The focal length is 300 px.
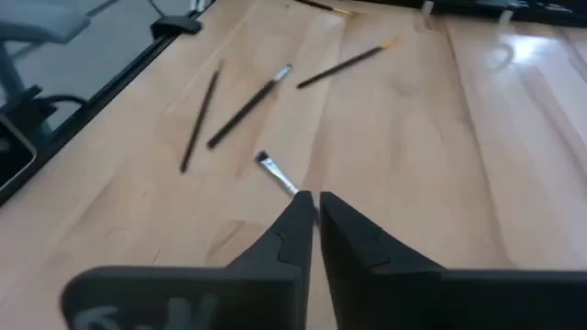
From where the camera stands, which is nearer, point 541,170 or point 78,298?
point 78,298

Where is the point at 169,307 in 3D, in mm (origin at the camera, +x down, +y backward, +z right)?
(17, -36, -15)

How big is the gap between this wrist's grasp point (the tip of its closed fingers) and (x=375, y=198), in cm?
11.7

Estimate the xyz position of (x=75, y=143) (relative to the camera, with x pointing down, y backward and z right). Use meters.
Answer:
(-0.019, -0.241, -0.176)

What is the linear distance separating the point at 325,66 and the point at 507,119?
18.7 cm

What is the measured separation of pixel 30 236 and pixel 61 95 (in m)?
0.128

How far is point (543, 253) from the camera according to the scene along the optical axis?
0.190 meters

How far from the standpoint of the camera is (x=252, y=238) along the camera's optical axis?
19.1cm

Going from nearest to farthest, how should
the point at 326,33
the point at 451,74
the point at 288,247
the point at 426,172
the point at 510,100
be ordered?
the point at 288,247 < the point at 426,172 < the point at 510,100 < the point at 451,74 < the point at 326,33

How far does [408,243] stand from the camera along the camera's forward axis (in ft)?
0.632

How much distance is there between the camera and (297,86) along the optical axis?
30.1 centimetres

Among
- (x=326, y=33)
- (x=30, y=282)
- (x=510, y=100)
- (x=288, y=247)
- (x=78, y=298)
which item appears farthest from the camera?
(x=326, y=33)

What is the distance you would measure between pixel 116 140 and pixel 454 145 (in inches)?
11.20

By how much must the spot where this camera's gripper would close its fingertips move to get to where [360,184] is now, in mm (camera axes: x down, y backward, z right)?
(-5, -113, 42)

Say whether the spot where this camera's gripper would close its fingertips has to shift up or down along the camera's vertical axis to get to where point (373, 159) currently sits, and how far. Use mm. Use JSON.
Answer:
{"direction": "up", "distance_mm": 24}

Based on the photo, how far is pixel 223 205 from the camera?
206mm

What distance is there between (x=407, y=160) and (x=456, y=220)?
0.058m

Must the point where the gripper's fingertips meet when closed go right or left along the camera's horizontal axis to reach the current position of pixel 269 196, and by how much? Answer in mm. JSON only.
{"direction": "left", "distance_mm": 26}

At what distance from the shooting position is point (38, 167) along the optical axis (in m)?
0.220

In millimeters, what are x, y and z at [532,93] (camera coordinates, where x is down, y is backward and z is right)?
(-78, -309, 254)

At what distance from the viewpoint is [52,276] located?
0.171 m

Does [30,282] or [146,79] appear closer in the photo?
[30,282]

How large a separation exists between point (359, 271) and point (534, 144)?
0.281 m

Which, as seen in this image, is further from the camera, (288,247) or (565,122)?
(565,122)

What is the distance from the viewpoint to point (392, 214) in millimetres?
206

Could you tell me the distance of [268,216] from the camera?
20.2cm

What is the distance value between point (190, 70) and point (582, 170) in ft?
1.208
